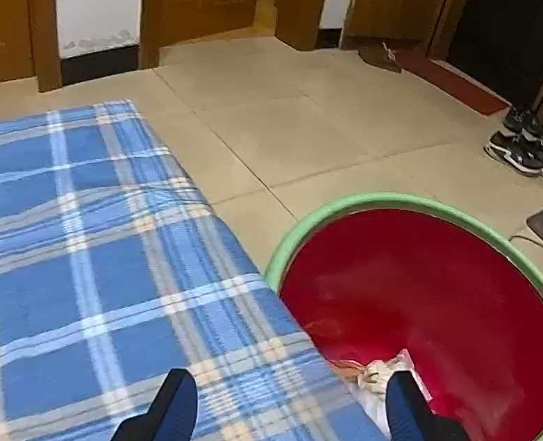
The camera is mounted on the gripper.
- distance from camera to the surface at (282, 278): 28.9 cm
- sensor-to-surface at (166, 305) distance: 23.2 cm
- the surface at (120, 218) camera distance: 27.6 cm
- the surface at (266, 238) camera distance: 108.3 cm
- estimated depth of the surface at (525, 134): 178.3 cm
